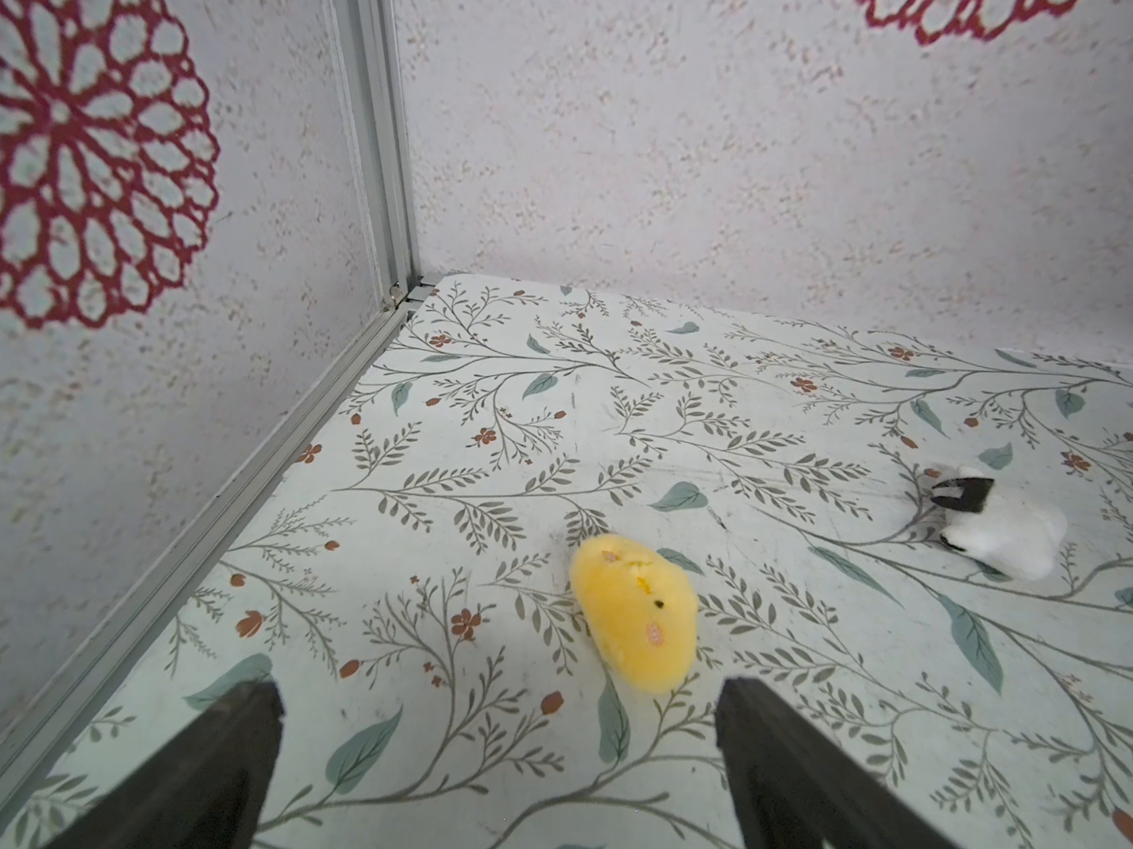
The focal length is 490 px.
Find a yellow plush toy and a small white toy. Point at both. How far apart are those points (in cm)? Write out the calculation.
Yellow plush toy: pixel (635, 612), depth ≈ 18.9 cm
Small white toy: pixel (1000, 531), depth ≈ 22.0 cm
Difference in the image plane ≈ 17.6 cm
Depth difference = 22.0 − 18.9 = 3.1 cm
Total distance = √(difference in the image plane² + depth difference²) = √(17.6² + 3.1²) = 17.9 cm
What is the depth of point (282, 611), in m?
0.218
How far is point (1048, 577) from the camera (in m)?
0.229
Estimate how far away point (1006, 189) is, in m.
0.337
